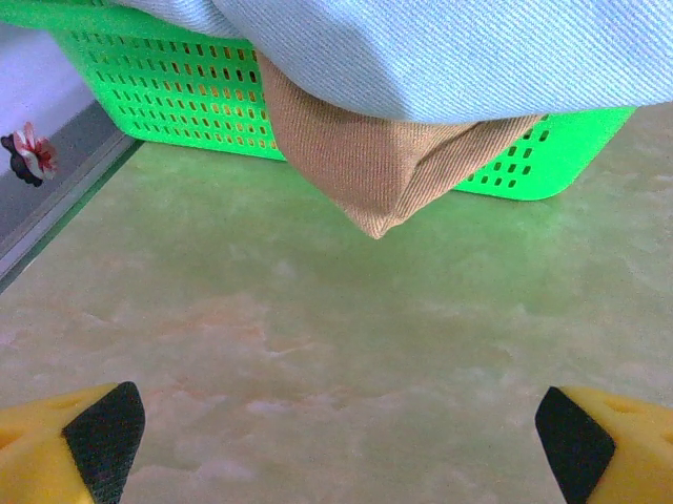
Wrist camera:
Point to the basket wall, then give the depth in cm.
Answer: (159, 95), 23.5 cm
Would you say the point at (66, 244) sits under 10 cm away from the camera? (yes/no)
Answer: No.
